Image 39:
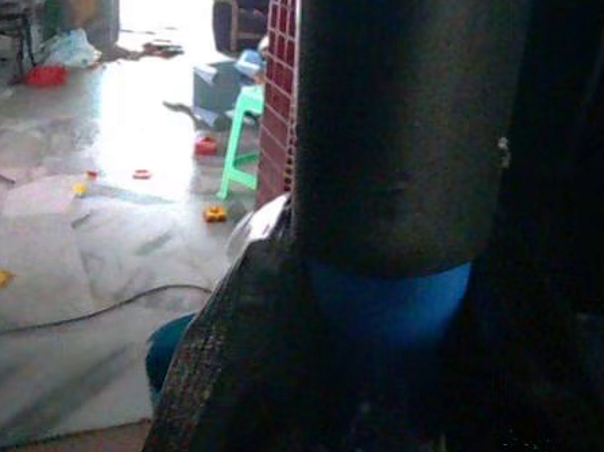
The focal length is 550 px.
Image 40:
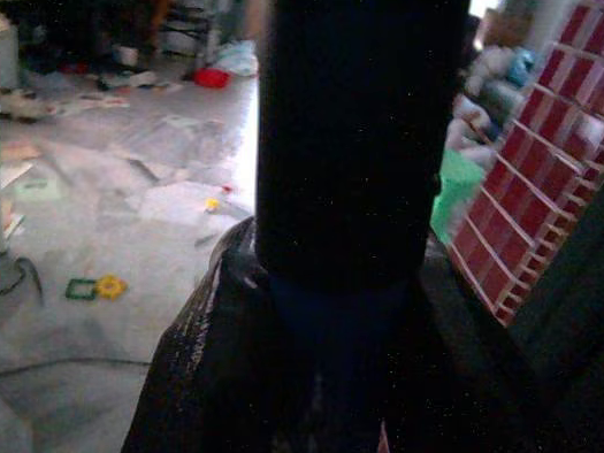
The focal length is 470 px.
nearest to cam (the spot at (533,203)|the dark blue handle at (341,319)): the dark blue handle at (341,319)
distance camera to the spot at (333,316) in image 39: 7 centimetres
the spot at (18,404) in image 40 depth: 85 centimetres
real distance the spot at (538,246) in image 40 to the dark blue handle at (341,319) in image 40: 54 centimetres
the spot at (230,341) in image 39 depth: 6 centimetres
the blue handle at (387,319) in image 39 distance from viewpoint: 7 centimetres
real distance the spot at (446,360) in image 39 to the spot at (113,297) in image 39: 141 centimetres
